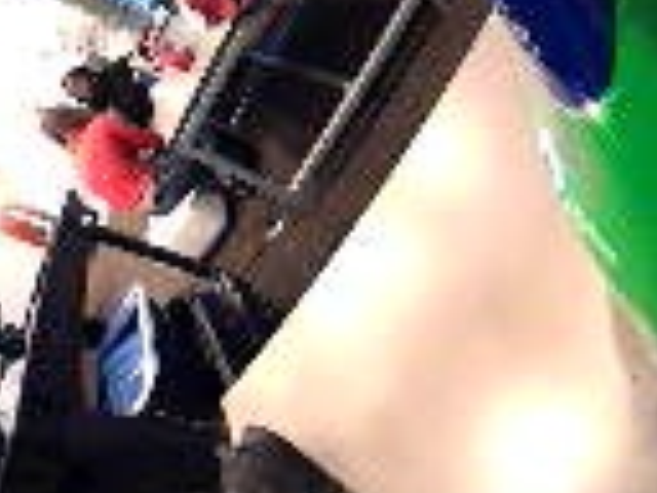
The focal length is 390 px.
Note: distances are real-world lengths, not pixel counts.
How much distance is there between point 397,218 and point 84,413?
1.846ft

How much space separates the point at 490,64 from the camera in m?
0.308

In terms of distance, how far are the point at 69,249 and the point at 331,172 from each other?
991mm

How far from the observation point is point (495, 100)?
0.297 metres

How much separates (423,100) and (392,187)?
1.052 metres

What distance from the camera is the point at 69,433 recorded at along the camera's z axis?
469mm

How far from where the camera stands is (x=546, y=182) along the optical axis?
0.249 m

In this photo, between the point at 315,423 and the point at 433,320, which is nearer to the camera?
the point at 433,320

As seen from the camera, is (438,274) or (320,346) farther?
(320,346)

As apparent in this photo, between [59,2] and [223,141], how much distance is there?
4.575 meters

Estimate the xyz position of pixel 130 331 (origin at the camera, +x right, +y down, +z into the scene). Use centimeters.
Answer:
(-51.7, 23.3, 93.4)

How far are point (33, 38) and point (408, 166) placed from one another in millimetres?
6173

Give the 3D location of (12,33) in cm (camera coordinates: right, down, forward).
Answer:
(-419.7, -309.2, 377.7)

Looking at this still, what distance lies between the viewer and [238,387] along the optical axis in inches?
16.27

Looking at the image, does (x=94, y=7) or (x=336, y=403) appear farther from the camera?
(x=94, y=7)

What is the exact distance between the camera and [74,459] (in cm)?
47.7

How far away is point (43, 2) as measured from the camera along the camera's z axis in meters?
3.865

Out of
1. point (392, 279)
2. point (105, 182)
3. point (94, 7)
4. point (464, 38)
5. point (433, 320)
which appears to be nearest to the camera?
point (433, 320)

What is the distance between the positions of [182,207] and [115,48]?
14.823ft

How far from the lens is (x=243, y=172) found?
4.143 feet

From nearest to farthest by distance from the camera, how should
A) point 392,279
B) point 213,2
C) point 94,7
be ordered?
point 392,279
point 213,2
point 94,7

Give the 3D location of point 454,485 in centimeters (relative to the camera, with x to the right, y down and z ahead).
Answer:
(8.6, 14.6, 22.2)

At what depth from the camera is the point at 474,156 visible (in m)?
0.298
